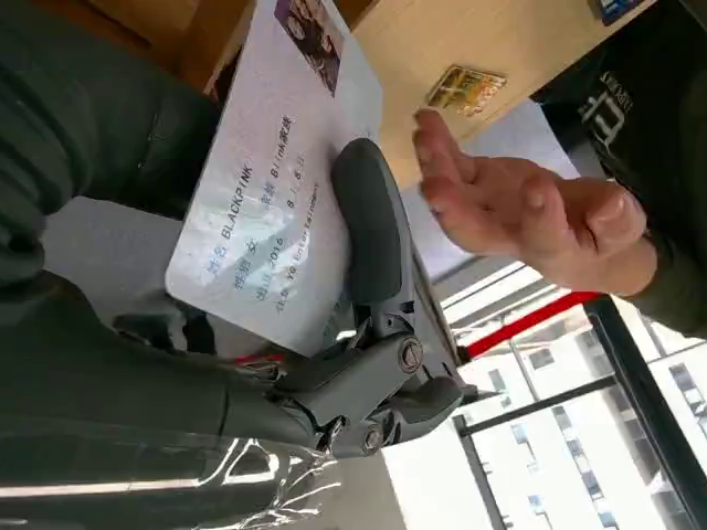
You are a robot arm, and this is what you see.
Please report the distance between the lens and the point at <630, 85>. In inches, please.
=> 26.4
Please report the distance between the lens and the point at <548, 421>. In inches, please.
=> 133.2
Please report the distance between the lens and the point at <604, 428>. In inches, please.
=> 123.1
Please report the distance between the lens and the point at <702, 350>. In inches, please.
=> 110.7
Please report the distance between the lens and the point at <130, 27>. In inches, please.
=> 11.3
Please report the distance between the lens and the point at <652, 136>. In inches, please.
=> 25.3
